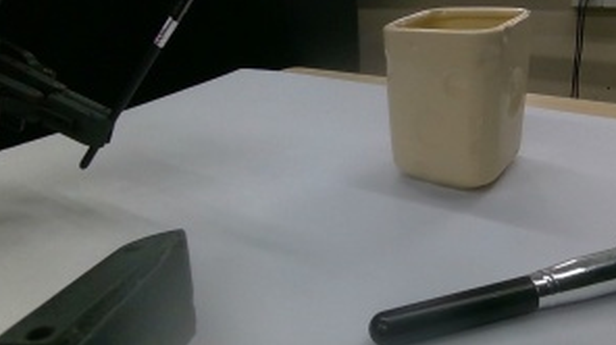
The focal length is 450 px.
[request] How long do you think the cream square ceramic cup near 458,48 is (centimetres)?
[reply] 13.3
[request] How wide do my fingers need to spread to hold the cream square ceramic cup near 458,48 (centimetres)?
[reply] 9.2
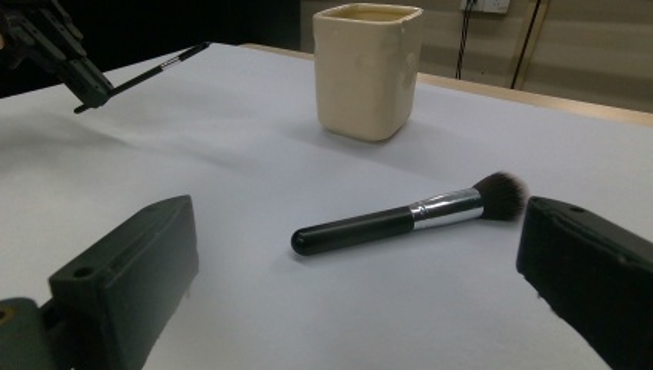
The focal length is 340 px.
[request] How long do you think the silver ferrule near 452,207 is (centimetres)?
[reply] 4.8
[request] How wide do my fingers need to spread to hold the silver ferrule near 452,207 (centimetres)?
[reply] 1.9
